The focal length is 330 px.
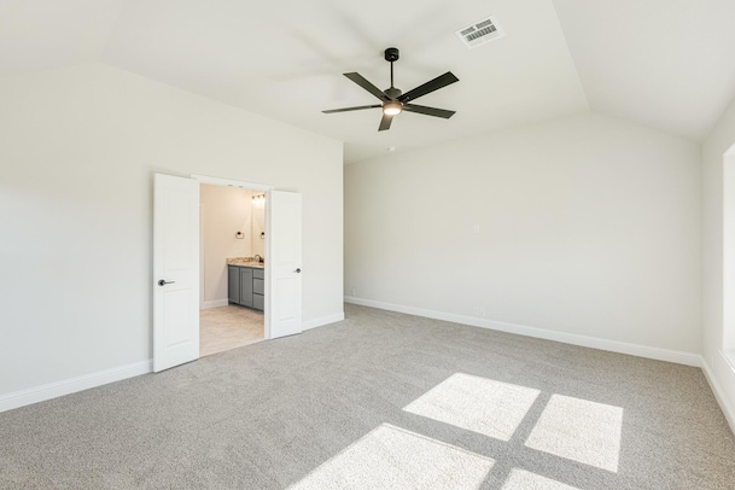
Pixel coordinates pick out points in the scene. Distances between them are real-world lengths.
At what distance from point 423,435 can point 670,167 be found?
4.07m

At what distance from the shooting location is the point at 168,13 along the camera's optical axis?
245 cm

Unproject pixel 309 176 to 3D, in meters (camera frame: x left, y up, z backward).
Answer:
(0.91, 1.08, -5.14)

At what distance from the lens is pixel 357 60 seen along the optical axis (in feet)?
10.0

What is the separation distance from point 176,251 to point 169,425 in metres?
1.85

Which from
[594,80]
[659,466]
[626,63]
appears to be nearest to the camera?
[659,466]

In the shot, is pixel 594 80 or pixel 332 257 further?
pixel 332 257

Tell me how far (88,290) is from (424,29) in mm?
3816

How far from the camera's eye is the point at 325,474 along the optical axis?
197 centimetres

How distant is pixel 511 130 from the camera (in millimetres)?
4893

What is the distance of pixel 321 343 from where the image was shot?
175 inches

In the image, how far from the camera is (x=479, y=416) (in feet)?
8.61

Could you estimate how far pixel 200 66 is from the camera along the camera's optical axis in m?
3.22

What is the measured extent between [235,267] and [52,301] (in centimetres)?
372

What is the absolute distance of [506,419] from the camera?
8.50 ft

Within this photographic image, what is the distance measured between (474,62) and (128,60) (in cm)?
331

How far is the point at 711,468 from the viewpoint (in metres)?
2.02

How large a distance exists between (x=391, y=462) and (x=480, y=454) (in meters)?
0.60

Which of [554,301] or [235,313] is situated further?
[235,313]

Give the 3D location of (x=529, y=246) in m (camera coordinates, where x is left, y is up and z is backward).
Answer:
(-2.37, -0.02, -4.78)

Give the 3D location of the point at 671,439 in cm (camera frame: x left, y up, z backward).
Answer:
(-213, -136, -231)

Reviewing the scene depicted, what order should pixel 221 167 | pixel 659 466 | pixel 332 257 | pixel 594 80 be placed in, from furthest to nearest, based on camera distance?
pixel 332 257 → pixel 221 167 → pixel 594 80 → pixel 659 466

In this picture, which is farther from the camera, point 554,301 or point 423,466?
point 554,301
